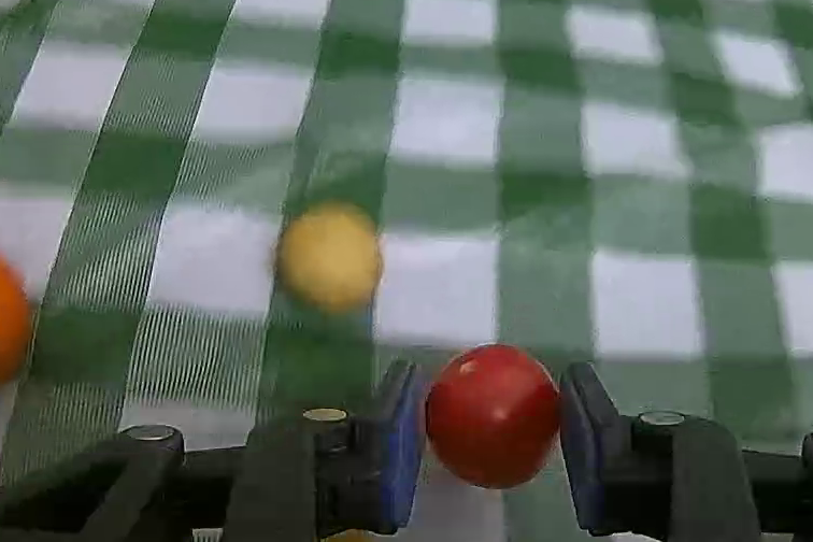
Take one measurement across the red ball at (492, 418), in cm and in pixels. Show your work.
True size ≈ 2.8 cm
Edge pixels: (476, 485), (510, 346)
Size in the image = √((510 - 476)² + (485 - 346)²) = 143 px
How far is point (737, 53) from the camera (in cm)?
30.5
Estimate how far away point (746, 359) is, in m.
0.22
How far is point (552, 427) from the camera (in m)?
0.15
